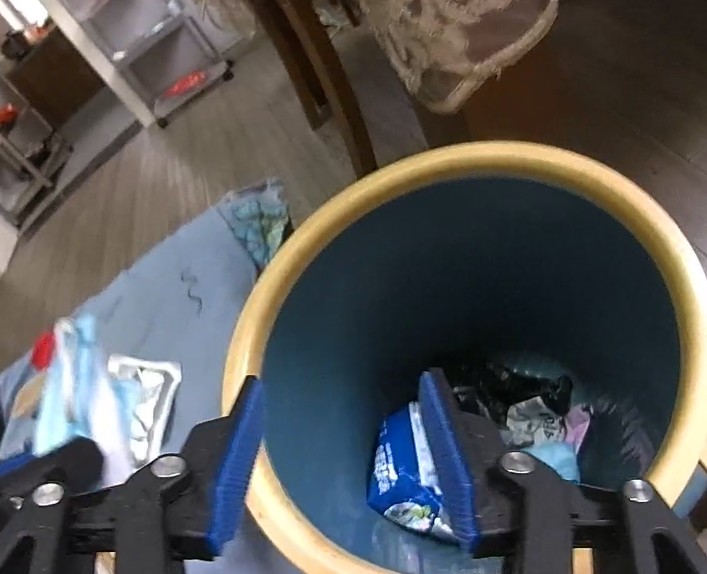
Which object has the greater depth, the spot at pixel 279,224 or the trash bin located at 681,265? The spot at pixel 279,224
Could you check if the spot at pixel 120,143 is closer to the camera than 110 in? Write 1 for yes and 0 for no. 1
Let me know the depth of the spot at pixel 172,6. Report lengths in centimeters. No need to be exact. 112 cm
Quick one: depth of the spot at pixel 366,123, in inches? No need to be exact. 32 in
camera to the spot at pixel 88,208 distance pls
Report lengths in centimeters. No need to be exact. 133 cm
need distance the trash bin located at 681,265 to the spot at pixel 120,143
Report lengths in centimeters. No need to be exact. 195 cm
